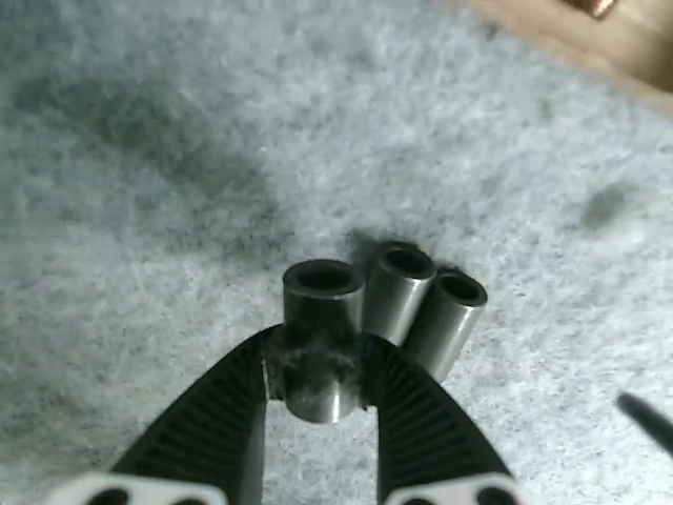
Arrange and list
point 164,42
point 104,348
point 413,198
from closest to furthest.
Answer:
point 164,42, point 413,198, point 104,348

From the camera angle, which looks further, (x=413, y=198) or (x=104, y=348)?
(x=104, y=348)

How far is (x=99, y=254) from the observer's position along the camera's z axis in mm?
138

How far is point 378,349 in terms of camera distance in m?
0.114

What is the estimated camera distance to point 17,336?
154mm

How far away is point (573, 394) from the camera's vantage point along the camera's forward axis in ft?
0.569

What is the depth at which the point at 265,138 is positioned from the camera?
0.395ft

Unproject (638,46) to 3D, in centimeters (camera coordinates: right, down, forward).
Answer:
(6.7, -4.8, 10.9)

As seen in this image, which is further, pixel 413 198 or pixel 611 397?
pixel 611 397

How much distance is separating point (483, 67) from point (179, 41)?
0.230 ft

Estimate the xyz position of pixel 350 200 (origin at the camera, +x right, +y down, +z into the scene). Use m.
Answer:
(0.001, -0.015, 0.131)

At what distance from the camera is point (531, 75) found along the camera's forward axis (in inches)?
4.44

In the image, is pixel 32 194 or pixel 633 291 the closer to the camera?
pixel 32 194

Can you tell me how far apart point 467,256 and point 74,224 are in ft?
0.369

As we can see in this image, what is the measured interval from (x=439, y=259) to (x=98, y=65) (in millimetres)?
101

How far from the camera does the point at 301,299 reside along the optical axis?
0.323 ft

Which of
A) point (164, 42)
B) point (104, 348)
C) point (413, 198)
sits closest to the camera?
point (164, 42)

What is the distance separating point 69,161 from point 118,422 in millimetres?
104

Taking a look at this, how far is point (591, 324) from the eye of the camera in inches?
6.12

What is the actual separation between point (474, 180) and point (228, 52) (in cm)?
6.9

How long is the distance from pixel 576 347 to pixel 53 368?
0.584 ft

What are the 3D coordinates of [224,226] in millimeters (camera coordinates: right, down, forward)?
(-35, -7, 134)

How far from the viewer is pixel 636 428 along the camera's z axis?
0.185 meters
